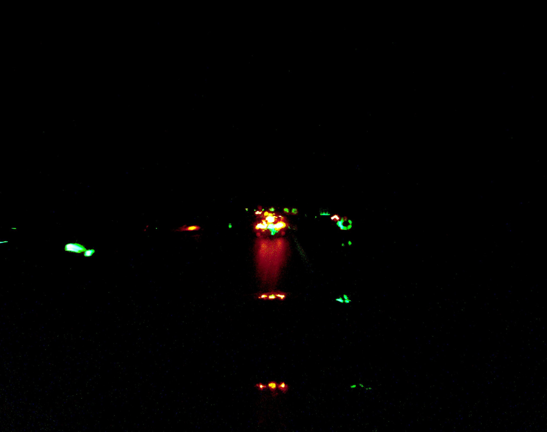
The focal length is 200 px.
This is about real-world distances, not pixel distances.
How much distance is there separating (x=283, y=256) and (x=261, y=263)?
1168 mm

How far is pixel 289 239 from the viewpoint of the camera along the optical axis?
13103 millimetres

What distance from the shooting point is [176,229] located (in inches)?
330

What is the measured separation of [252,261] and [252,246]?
3.39 metres

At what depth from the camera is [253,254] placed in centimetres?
839

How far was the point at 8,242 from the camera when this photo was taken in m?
3.21

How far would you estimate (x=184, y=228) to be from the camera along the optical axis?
887 centimetres

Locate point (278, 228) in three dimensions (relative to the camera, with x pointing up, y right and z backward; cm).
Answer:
(-93, 5, -1447)

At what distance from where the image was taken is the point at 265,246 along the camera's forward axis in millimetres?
10432

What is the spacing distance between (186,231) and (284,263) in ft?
16.5

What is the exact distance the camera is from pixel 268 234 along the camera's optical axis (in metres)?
14.4

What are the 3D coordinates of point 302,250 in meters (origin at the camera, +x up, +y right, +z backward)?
(-1.52, 1.11, -8.83)

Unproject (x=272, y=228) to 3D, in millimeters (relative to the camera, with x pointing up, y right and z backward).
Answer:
(-998, -348, -14498)

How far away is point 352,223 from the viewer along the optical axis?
59.8 ft

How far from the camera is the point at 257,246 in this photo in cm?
1070
